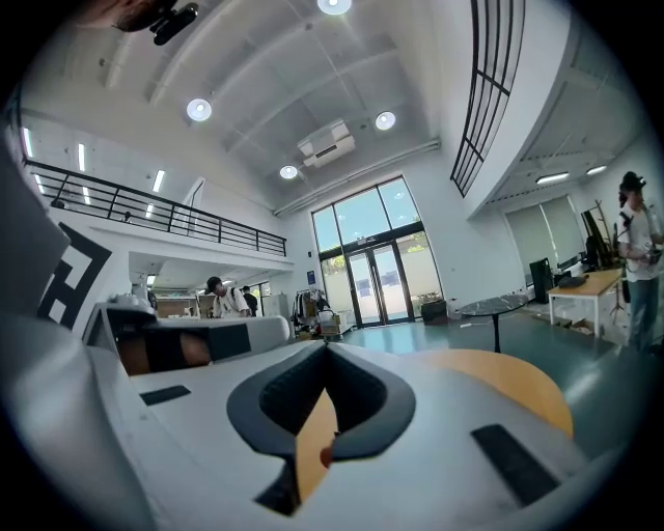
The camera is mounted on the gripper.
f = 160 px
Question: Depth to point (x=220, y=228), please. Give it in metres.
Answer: around 3.432 m

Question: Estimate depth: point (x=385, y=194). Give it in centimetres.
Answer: around 425.7 cm

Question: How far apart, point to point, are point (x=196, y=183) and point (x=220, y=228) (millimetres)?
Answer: around 1729 mm

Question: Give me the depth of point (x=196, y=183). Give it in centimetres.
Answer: around 333.3 cm

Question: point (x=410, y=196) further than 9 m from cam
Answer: no

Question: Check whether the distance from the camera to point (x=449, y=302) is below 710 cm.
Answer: yes

